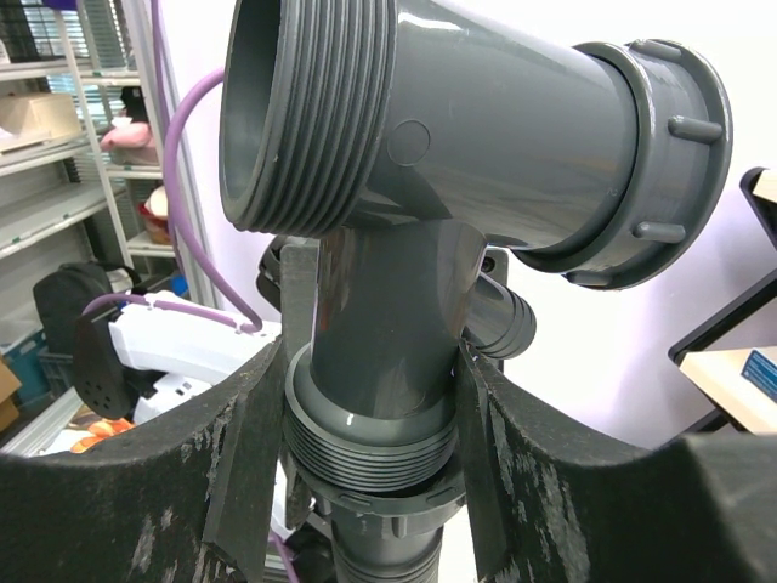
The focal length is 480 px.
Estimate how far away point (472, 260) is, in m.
0.109
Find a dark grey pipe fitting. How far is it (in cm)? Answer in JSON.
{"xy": [373, 112], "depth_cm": 7.4}
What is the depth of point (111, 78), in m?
1.980
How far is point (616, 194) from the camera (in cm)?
10.4
